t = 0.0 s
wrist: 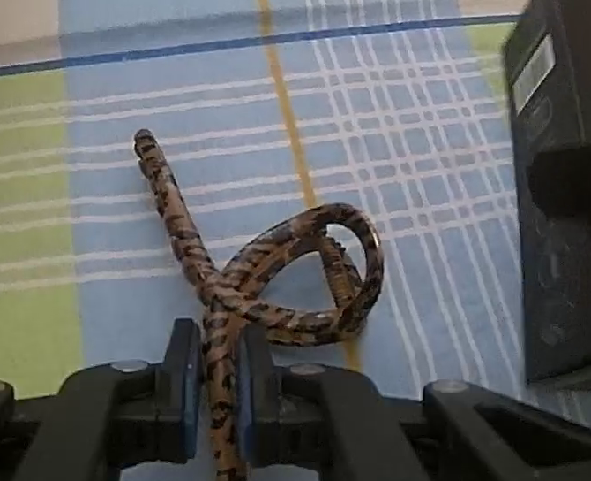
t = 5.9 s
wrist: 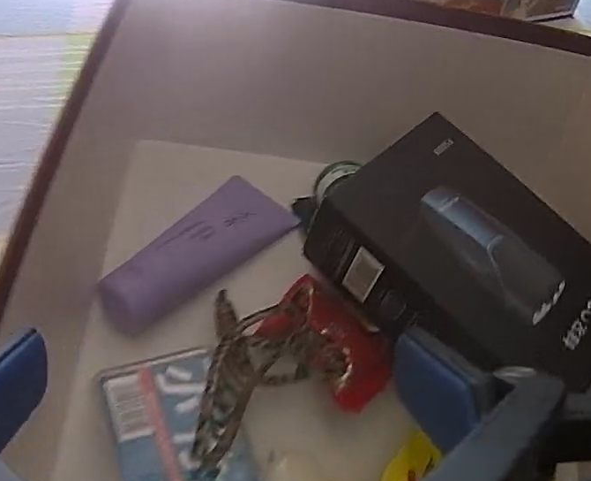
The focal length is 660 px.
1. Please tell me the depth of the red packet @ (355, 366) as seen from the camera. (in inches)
The red packet @ (355, 366) sits about 10.7 inches away.
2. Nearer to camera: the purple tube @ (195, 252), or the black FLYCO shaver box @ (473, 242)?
The black FLYCO shaver box is nearer the lens.
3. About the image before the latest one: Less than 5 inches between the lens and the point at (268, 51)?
No
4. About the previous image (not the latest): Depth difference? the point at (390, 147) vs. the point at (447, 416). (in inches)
Roughly 4.4 inches.
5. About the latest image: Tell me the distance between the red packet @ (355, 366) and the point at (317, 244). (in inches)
About 2.1 inches apart.
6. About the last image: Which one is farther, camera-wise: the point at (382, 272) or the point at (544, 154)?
That would be the point at (544, 154).
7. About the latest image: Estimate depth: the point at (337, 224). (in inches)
Looks like 10.0 inches.
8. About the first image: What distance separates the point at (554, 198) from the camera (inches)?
Around 6.0 inches.
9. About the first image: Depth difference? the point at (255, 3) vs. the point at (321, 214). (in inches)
Estimated 2.3 inches.
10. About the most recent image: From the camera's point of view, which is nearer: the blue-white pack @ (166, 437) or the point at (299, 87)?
Looks like the blue-white pack @ (166, 437).
